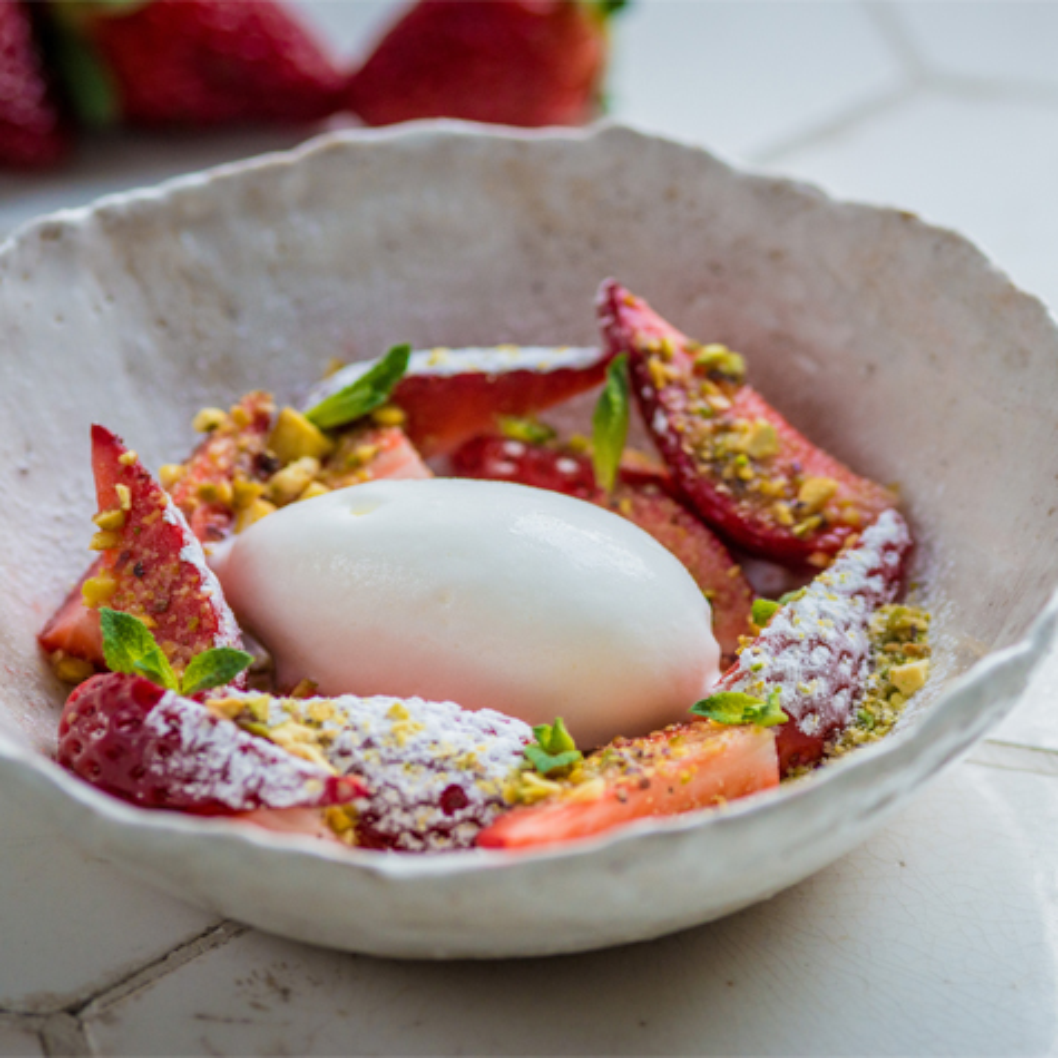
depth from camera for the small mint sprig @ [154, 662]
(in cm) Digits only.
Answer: 22.4
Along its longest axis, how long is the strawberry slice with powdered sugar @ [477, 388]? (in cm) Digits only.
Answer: 4.5
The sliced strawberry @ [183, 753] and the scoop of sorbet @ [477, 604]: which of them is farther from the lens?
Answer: scoop of sorbet
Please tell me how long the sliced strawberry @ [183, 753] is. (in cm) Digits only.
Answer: 3.4
